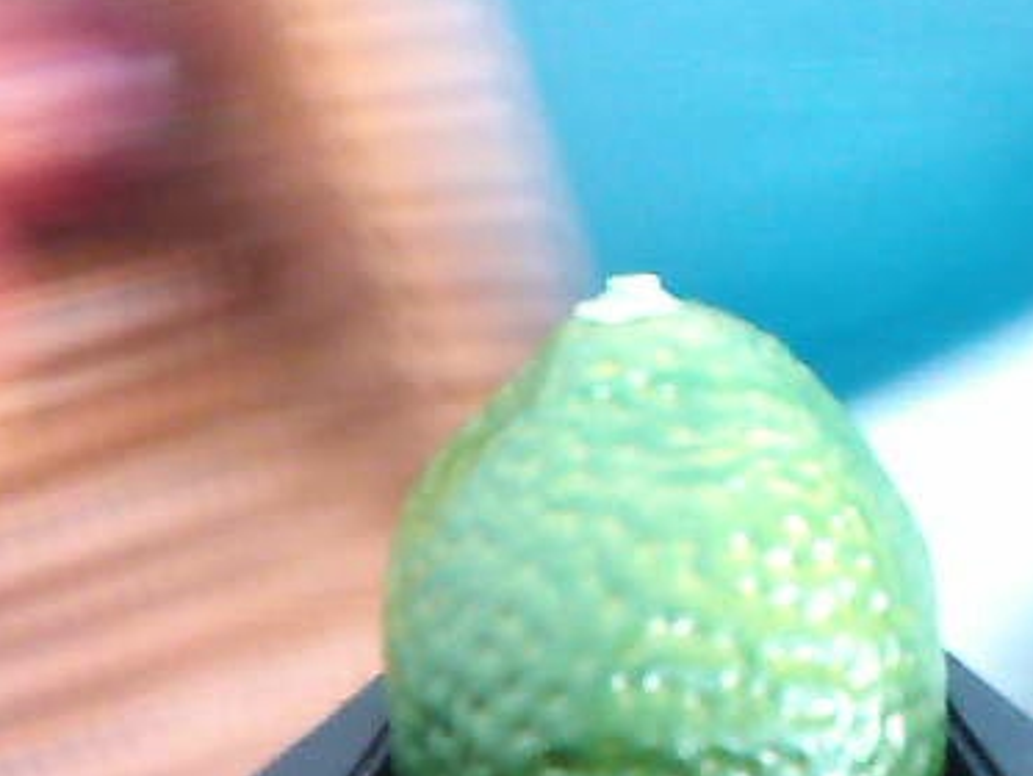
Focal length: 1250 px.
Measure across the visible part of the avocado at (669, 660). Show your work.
Actual size ~ 4.3 cm
Edge pixels: (389, 660), (942, 660)
Apparent size = 942 - 389 = 553 px
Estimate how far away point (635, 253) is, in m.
0.33
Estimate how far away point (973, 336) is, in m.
0.34
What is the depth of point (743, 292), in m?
0.33
